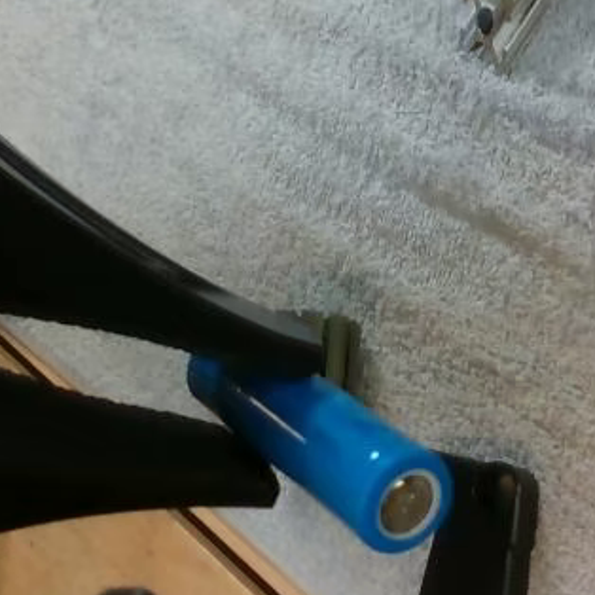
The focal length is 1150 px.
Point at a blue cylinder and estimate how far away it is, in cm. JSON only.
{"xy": [389, 487], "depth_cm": 18.2}
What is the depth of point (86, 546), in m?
0.492
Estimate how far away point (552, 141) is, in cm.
41.2
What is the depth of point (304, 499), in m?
0.433
